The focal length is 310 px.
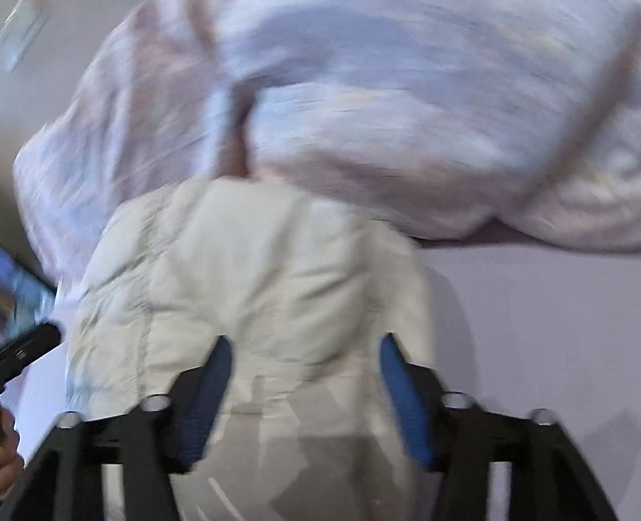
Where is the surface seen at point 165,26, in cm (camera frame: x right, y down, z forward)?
(-16.3, -25.2, 23.9)

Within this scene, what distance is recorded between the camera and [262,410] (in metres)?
0.143

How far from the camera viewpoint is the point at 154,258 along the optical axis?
202mm

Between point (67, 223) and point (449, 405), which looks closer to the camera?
point (449, 405)

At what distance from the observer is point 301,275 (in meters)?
0.174

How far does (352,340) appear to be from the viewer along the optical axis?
0.572 feet

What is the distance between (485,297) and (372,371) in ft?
0.404

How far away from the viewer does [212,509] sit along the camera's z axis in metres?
0.116

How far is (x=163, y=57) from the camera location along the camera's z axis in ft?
0.834

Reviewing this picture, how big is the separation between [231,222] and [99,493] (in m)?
0.168

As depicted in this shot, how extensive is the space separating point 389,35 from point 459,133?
8.8cm

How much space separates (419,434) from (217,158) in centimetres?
29.7

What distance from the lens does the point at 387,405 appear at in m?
0.148

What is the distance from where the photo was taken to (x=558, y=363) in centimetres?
18.4

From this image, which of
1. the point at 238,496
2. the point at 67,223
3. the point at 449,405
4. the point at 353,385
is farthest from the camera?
the point at 67,223

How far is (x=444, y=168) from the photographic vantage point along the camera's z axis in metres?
0.226

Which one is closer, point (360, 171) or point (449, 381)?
point (449, 381)

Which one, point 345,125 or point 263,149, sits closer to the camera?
point 345,125

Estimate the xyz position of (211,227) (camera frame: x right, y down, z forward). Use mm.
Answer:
(-71, -21, 198)

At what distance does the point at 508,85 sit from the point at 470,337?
0.183 metres

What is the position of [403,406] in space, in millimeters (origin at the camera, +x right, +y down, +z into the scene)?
(25, 44, 86)

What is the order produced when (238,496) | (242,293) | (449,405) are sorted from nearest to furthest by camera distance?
1. (449,405)
2. (238,496)
3. (242,293)

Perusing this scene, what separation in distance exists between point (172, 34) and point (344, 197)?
9.98 inches
